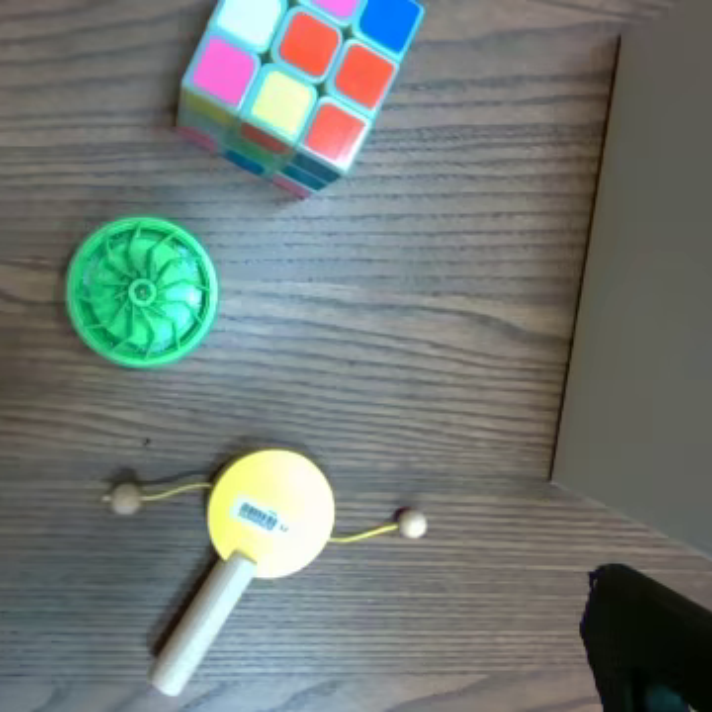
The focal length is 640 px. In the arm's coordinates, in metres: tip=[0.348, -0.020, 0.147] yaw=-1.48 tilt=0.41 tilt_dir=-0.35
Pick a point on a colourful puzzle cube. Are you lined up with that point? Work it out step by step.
Colourful puzzle cube: pixel (301, 80)
Where the gripper would land: (198, 412)
Error right in the picture ≈ 0.026 m
Error up in the picture ≈ 0.107 m
Picture right, in the arm's axes = (cos(yaw), sin(yaw)) = (cos(-1.48), sin(-1.48)) = (0.091, -0.996)
Picture up, in the arm's axes = (-sin(yaw), cos(yaw)) = (0.996, 0.091)
Move = error right * picture right + error up * picture up = 0.026 * (0.091, -0.996) + 0.107 * (0.996, 0.091) = (0.109, -0.016) m
New position = tip + move = (0.348, -0.020) + (0.109, -0.016) = (0.457, -0.036) m
Distance to move = sqrt(0.109^2 + (-0.016)^2) = 0.110 m
Lined up (within 0.02 m)? 0.110 >= 0.02, so no
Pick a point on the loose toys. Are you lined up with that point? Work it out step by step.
Loose toys: pixel (271, 517)
Where the gripper would land: (198, 412)
Error right in the picture ≈ 0.027 m
Error up in the picture ≈ -0.040 m
Picture right, in the arm's axes = (cos(yaw), sin(yaw)) = (cos(-1.48), sin(-1.48)) = (0.091, -0.996)
Picture up, in the arm's axes = (-sin(yaw), cos(yaw)) = (0.996, 0.091)
Move = error right * picture right + error up * picture up = 0.027 * (0.091, -0.996) + (-0.040) * (0.996, 0.091) = (-0.037, -0.031) m
New position = tip + move = (0.348, -0.020) + (-0.037, -0.031) = (0.311, -0.051) m
Distance to move = sqrt((-0.037)^2 + (-0.031)^2) = 0.048 m
Lined up (within 0.02 m)? 0.048 >= 0.02, so no
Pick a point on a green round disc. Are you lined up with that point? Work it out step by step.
Green round disc: pixel (141, 293)
Where the gripper would land: (198, 412)
Error right in the picture ≈ -0.021 m
Error up in the picture ≈ 0.045 m
Picture right, in the arm's axes = (cos(yaw), sin(yaw)) = (cos(-1.48), sin(-1.48)) = (0.091, -0.996)
Picture up, in the arm's axes = (-sin(yaw), cos(yaw)) = (0.996, 0.091)
Move = error right * picture right + error up * picture up = -0.021 * (0.091, -0.996) + 0.045 * (0.996, 0.091) = (0.043, 0.025) m
New position = tip + move = (0.348, -0.020) + (0.043, 0.025) = (0.391, 0.005) m
Distance to move = sqrt(0.043^2 + 0.025^2) = 0.050 m
Lined up (within 0.02 m)? 0.050 >= 0.02, so no
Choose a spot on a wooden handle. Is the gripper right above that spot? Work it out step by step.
Wooden handle: pixel (206, 623)
Where the gripper would land: (198, 412)
Error right in the picture ≈ 0.001 m
Error up in the picture ≈ -0.078 m
Picture right, in the arm's axes = (cos(yaw), sin(yaw)) = (cos(-1.48), sin(-1.48)) = (0.091, -0.996)
Picture up, in the arm's axes = (-sin(yaw), cos(yaw)) = (0.996, 0.091)
Move = error right * picture right + error up * picture up = 0.001 * (0.091, -0.996) + (-0.078) * (0.996, 0.091) = (-0.078, -0.008) m
New position = tip + move = (0.348, -0.020) + (-0.078, -0.008) = (0.270, -0.028) m
Distance to move = sqrt((-0.078)^2 + (-0.008)^2) = 0.078 m
Lined up (within 0.02 m)? 0.078 >= 0.02, so no
